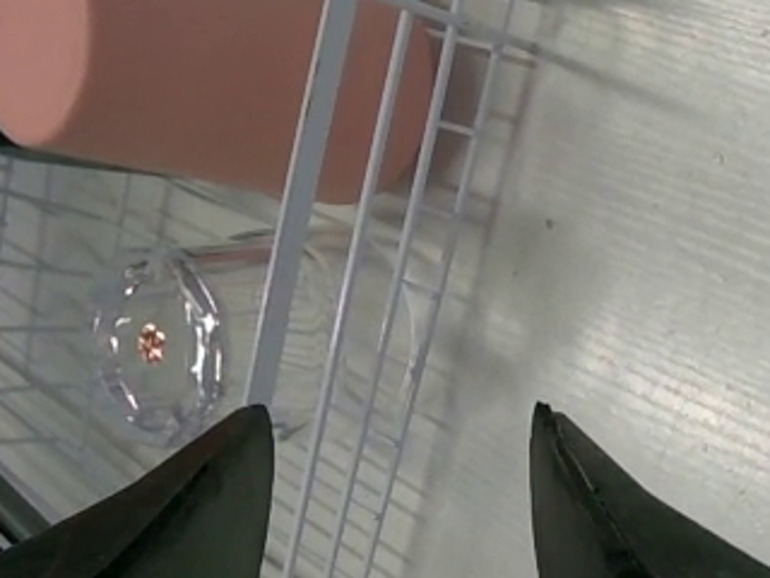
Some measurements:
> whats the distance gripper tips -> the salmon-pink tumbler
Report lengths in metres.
0.154 m.
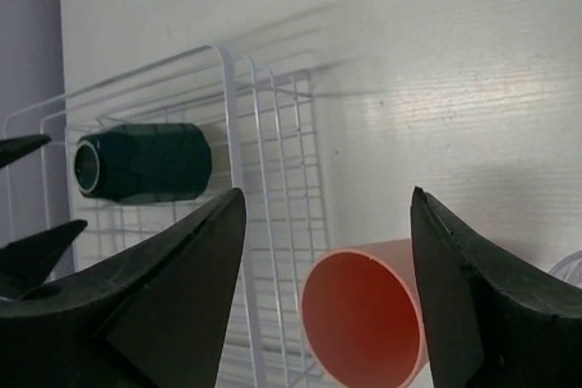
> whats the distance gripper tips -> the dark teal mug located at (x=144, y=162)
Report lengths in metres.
0.361 m.
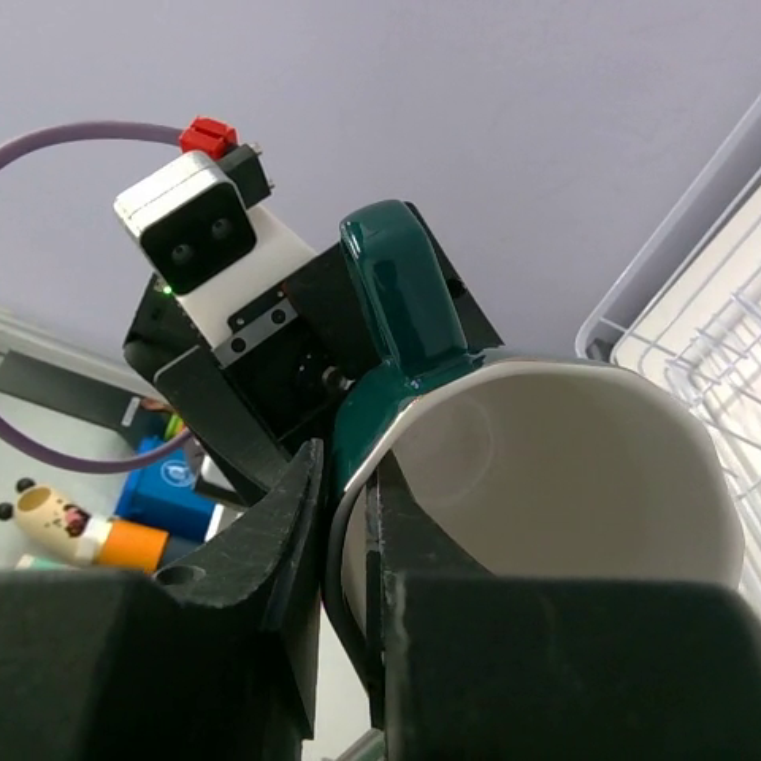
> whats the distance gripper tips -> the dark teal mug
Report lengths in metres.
0.063 m.
